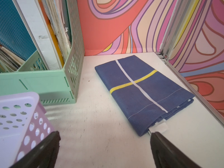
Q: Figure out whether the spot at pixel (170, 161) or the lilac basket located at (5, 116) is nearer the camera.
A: spot at pixel (170, 161)
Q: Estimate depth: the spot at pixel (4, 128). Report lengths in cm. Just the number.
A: 16.1
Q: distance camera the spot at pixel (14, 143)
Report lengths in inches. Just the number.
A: 6.2
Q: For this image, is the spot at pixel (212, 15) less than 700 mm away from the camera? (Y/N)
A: Y
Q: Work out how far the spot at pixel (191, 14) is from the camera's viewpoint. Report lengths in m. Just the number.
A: 0.314
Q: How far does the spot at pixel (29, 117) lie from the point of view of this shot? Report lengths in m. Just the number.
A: 0.118
